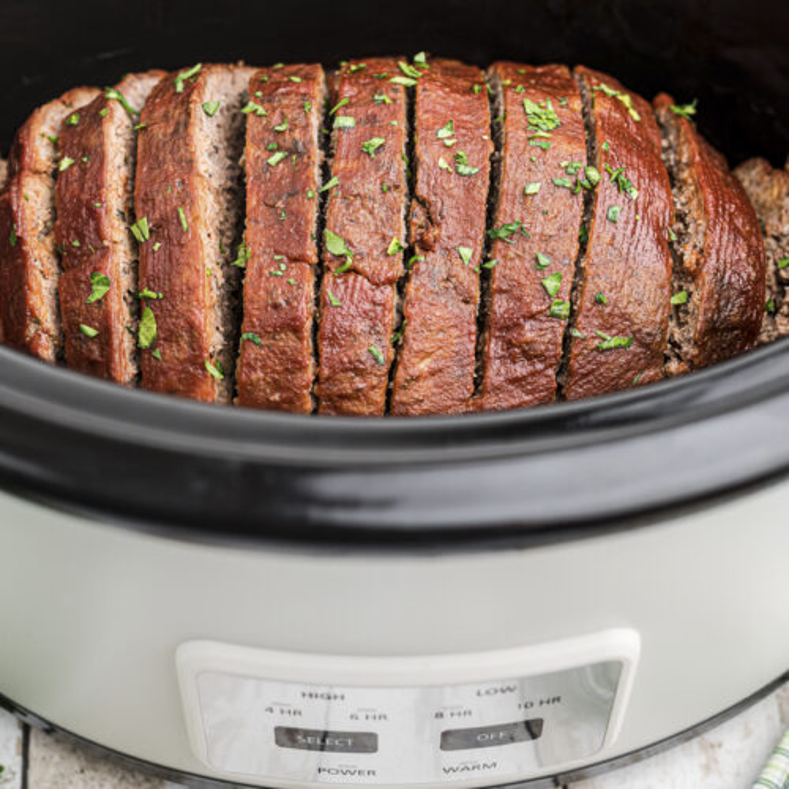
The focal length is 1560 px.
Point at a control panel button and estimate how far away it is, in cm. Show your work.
Position in the image: (491, 736)
Endpoints: (442, 742), (542, 728)
Size in the image = √((542 - 442)² + (742 - 728)²) = 101 px
Actual size ≈ 2.7 cm
Distance from the camera = focal length · actual size / size in the image = 1560 · 2.7 / 101 = 41.7 cm
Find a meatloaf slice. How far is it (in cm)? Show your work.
Position in the image: (444, 240)
Endpoints: (434, 411), (456, 63)
Size in the image = √((456 - 434)² + (411 - 63)²) = 349 px
Actual size ≈ 10.2 cm
Distance from the camera = focal length · actual size / size in the image = 1560 · 10.2 / 349 = 45.6 cm
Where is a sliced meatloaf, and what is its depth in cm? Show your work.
Position in the image: (365, 239)
Endpoints: (352, 412), (374, 59)
Size in the image = √((374 - 352)² + (412 - 59)²) = 354 px
Actual size ≈ 10.4 cm
Distance from the camera = focal length · actual size / size in the image = 1560 · 10.4 / 354 = 45.8 cm
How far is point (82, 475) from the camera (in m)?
0.34
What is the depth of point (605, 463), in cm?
34.3
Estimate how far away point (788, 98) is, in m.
0.53
